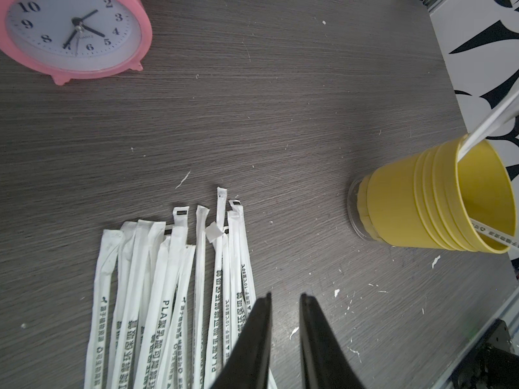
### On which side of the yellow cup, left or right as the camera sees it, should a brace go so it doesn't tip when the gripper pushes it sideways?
right

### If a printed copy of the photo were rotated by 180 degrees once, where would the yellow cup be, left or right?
left

